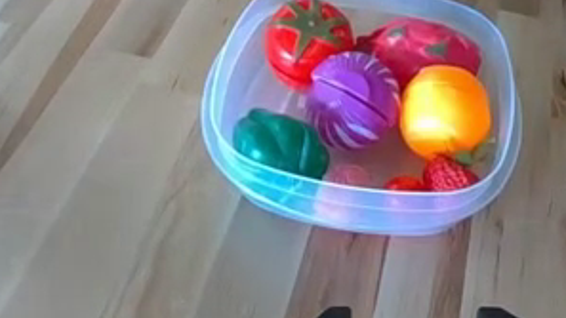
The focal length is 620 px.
Query: To check whether a tray fits between them, you run a ruler from the red tomato at [311, 27] toward the strawberry at [446, 176]. Which way in the picture does it point, left or right?
Result: Right.
Query: When the red tomato at [311, 27] and the strawberry at [446, 176] are slid together sideways, which edge of the strawberry at [446, 176] makes contact, left or right?
Result: Left.
Query: Which way would a fan aimed from the green pepper at [277, 139] at the orange fruit at [446, 109] push the air, right or left as seen by the camera?
Result: Right.
Query: Hauling the orange fruit at [446, 109] over to the green pepper at [277, 139], which side of the orange fruit at [446, 109] is the leading side, left or right?
Result: Left.
